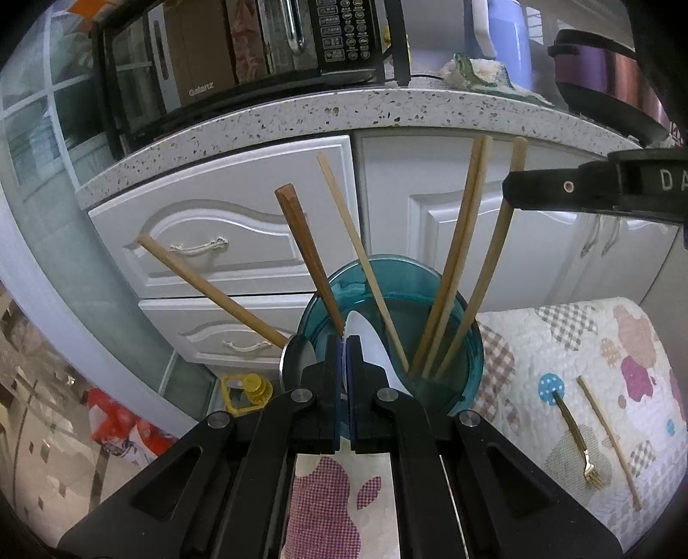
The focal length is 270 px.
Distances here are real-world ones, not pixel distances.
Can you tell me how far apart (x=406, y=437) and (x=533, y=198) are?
11.2cm

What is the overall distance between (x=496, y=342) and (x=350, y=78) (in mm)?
401

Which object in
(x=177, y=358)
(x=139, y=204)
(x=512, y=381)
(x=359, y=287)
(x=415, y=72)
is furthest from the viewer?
(x=177, y=358)

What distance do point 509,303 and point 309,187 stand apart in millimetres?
403

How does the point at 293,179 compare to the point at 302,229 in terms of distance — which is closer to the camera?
the point at 302,229

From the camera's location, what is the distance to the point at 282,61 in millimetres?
258

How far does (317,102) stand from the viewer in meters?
0.215

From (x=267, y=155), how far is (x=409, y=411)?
0.269 m

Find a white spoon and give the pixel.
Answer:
(365, 339)

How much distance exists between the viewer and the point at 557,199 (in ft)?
0.268

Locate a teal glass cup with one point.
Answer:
(466, 344)

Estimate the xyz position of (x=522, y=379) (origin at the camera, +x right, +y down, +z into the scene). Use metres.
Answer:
(0.205, 0.111, 0.232)

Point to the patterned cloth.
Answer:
(602, 339)

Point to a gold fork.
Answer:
[576,434]

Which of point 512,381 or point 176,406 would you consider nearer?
point 512,381

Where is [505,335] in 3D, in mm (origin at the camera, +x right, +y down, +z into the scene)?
(204, 67, 276)

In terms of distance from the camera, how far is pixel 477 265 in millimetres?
366

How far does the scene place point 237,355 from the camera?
51.0cm

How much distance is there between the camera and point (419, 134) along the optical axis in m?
0.247

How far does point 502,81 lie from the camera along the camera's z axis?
23.7 centimetres

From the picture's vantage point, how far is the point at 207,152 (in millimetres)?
249
